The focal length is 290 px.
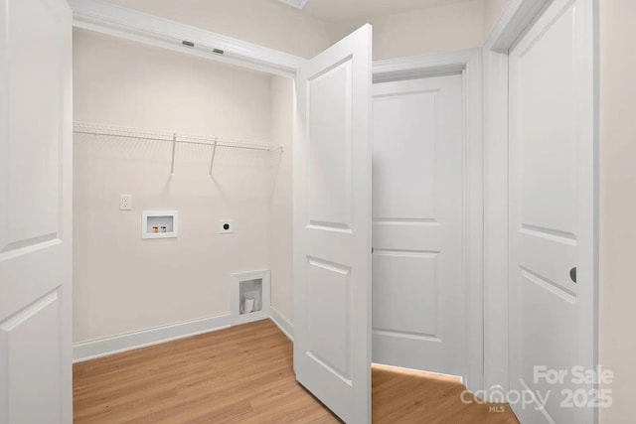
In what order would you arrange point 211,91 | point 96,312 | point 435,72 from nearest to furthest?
point 435,72 → point 96,312 → point 211,91

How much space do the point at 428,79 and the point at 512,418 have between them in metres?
2.03

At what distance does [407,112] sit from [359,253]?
3.59ft

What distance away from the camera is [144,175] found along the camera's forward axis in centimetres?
242

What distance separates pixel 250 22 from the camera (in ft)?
5.74

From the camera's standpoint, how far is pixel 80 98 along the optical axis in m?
2.16

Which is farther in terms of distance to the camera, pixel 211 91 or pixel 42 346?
pixel 211 91

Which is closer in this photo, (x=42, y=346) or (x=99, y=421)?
(x=42, y=346)

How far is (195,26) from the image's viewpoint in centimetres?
159

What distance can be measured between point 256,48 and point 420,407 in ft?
7.57

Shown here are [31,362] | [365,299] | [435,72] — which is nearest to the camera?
[31,362]

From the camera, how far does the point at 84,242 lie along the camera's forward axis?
220cm

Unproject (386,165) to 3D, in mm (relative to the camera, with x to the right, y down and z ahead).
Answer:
(472, -324, 2004)

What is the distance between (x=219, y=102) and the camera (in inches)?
107

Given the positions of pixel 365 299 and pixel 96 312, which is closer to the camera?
pixel 365 299

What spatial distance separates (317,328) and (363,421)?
1.66 ft

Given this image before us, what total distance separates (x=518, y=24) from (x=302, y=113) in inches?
46.5

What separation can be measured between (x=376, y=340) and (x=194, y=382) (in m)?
1.26

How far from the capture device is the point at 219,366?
2086 mm

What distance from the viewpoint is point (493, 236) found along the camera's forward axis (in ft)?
5.41

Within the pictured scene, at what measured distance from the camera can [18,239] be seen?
891mm

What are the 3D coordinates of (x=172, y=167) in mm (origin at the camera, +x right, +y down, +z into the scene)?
(-1270, -390, 2521)

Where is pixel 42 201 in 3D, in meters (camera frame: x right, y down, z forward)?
(-0.98, -0.04, 1.02)
